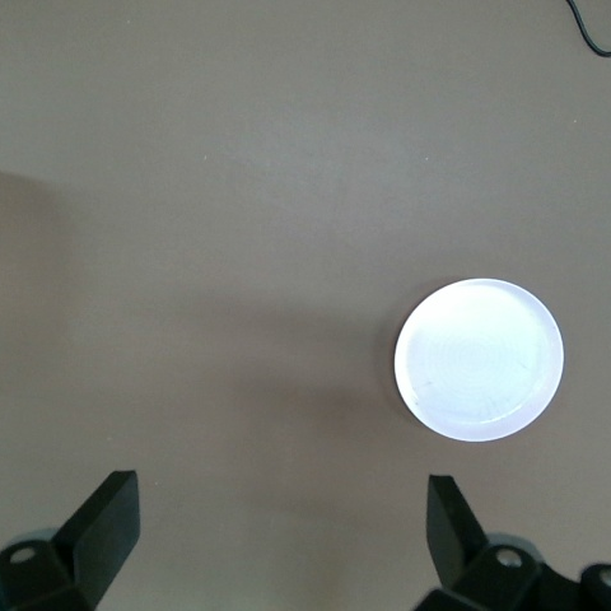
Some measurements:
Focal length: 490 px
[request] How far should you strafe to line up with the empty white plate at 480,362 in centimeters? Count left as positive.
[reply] -19.6
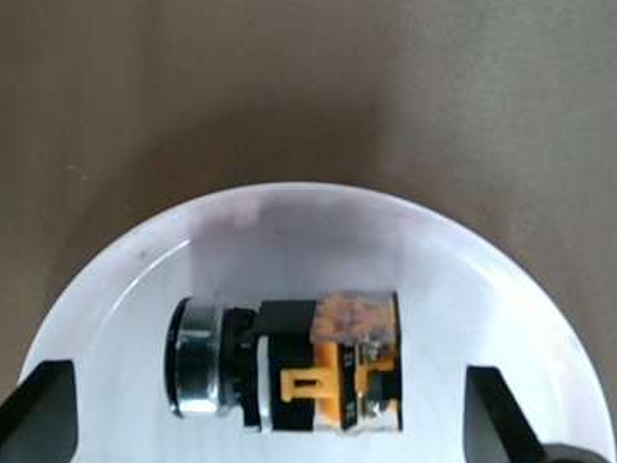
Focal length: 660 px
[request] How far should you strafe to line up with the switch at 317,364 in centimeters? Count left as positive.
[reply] -1.0
